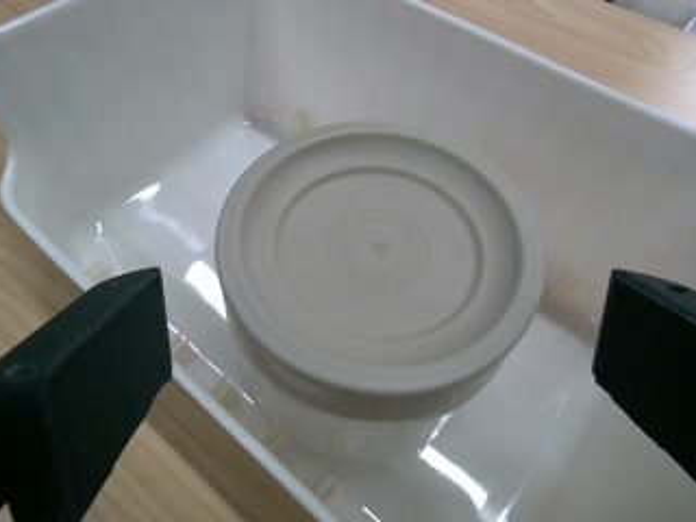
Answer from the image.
### Quick check: width of the round white lid, in centimeters? Round it. Leave out the unit.
7

